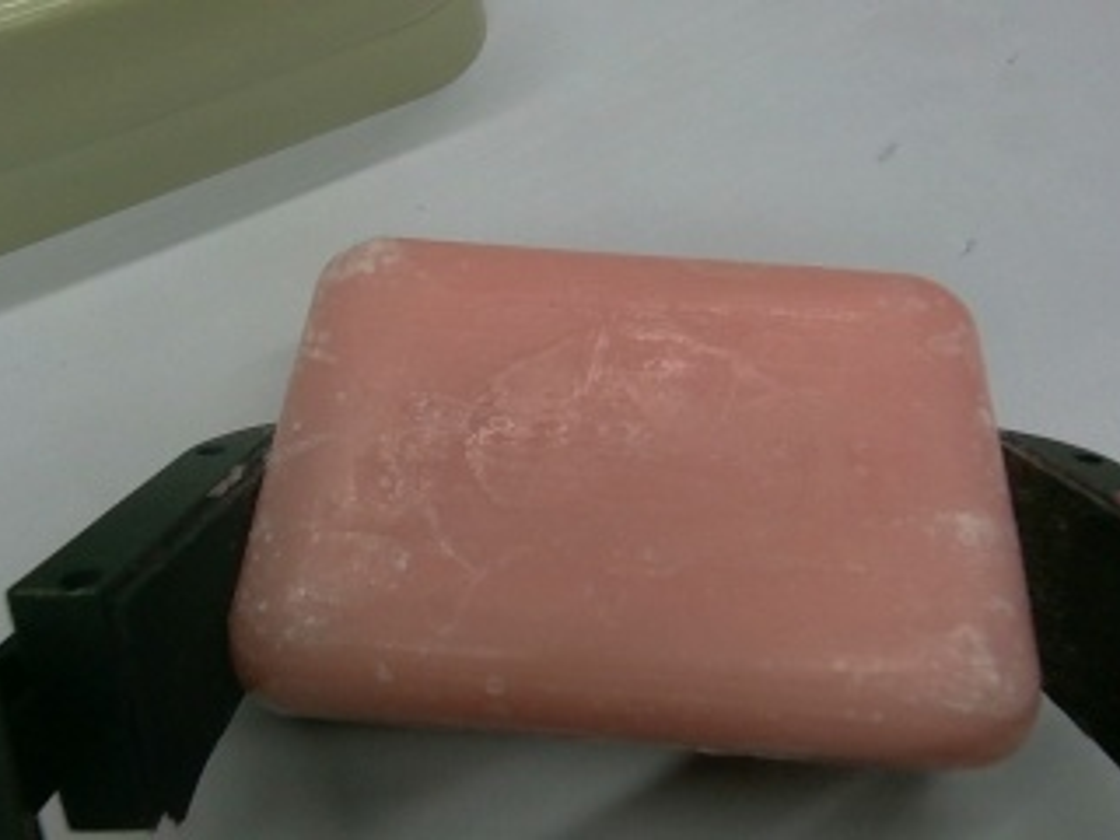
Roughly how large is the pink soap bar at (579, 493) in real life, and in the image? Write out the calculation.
True span: about 7.0 cm
Edges: (270, 467), (1013, 530)
Span in the image = sqrt((1013 - 270)^2 + (530 - 467)^2) = 746 px
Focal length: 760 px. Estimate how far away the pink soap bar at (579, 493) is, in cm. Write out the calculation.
Depth = focal length * true span / span in the image = 760 * 7.0 / 746 = 7.1 cm
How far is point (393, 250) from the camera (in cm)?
8.1
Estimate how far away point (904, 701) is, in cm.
6.3
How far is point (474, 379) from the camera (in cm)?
7.4
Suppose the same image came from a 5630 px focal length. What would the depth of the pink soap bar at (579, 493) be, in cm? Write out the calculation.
Depth = focal length * true span / span in the image = 5630 * 7.0 / 746 = 52.8 cm
